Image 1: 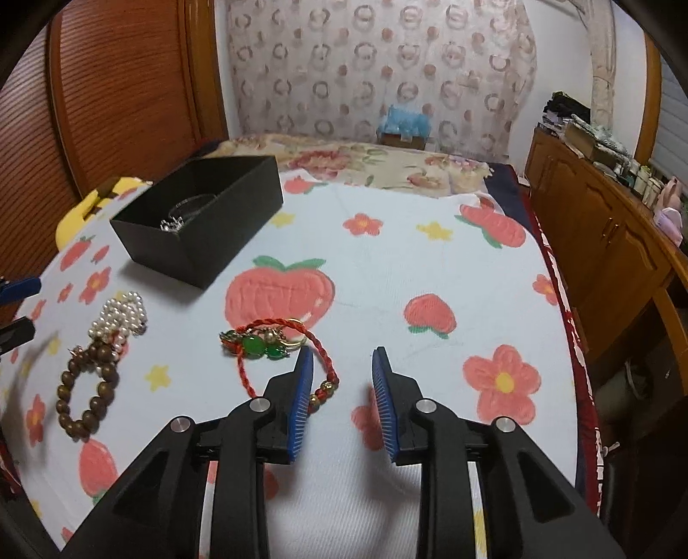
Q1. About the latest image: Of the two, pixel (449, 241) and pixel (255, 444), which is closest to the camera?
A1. pixel (255, 444)

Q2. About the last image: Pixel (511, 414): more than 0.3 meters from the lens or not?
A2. No

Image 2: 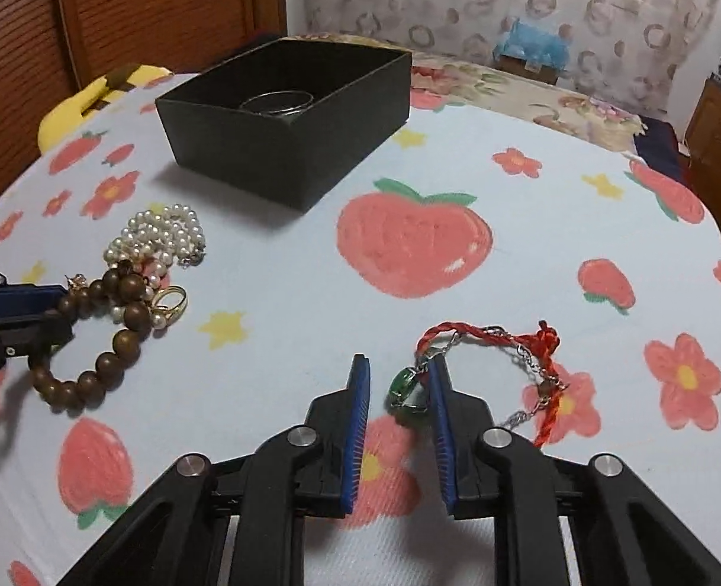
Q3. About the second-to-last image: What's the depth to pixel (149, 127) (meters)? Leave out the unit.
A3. 0.742

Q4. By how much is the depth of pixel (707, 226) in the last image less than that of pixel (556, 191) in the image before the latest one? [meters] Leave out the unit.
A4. 0.968

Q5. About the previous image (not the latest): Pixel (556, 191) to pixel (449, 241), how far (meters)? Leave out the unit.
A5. 1.631

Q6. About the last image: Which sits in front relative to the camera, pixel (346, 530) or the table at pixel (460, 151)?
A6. pixel (346, 530)

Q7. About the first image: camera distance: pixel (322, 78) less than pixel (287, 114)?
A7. Yes

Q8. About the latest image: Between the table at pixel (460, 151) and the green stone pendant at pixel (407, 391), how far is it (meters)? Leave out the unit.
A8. 0.170

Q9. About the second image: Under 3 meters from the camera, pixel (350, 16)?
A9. Yes

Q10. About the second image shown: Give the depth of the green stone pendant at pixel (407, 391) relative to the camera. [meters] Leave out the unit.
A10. 0.133

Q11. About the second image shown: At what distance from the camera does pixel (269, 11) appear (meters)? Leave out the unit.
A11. 1.619

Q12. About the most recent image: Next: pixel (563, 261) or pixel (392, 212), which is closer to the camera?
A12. pixel (563, 261)

